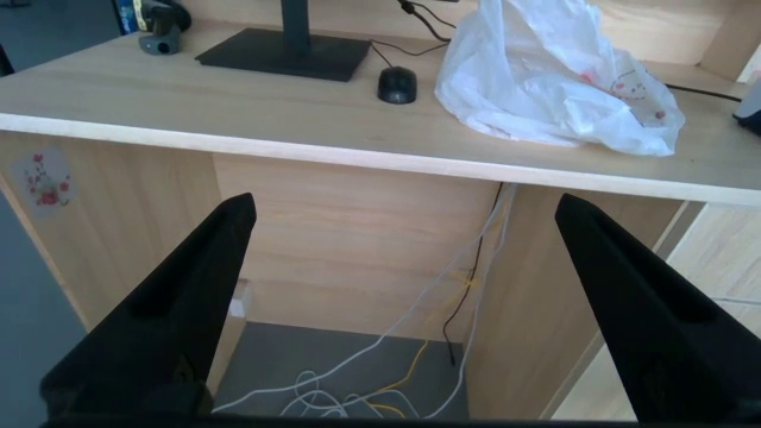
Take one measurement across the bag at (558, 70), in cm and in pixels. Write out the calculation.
Real size ≈ 28.5 cm
Endpoints: (445, 57), (663, 83)
Apparent size = √((663 - 445)² + (83 - 57)²) = 220 px
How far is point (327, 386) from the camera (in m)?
1.105
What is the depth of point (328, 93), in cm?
49.8
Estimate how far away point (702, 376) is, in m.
0.068
